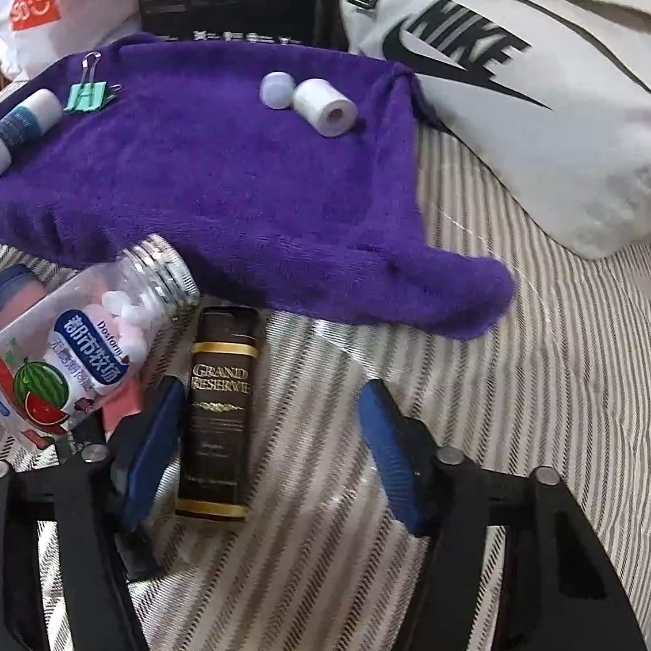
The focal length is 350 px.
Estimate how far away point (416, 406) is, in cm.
11.9
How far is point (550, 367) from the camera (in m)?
0.12
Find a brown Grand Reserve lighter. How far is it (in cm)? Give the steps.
Position in the image: (215, 436)
Opposite edges: (188, 410), (250, 415)
Span in pixels = sqrt((250 - 188)**2 + (415 - 410)**2) = 62 px
Actual span ~ 2.0 cm
Depth = focal length * actual span / span in pixels = 350 * 2.0 / 62 = 11.3 cm
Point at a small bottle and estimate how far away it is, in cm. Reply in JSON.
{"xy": [59, 361], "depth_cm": 8.8}
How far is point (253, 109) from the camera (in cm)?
22.3
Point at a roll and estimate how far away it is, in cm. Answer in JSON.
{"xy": [318, 102], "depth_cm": 18.9}
